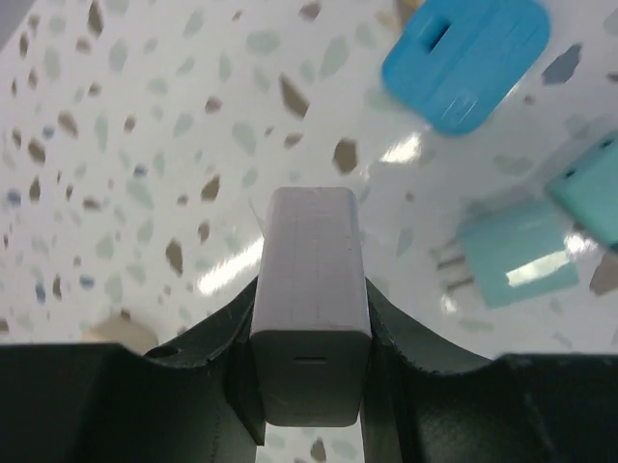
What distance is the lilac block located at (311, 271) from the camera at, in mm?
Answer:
around 99 millimeters
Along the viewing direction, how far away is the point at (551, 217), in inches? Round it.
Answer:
around 7 inches
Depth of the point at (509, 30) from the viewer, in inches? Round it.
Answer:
around 6 inches
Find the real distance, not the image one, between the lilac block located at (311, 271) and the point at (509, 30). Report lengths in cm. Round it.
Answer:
around 14 centimeters
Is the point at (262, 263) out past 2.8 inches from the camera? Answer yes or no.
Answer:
yes
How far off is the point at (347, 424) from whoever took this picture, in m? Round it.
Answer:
around 0.12 meters
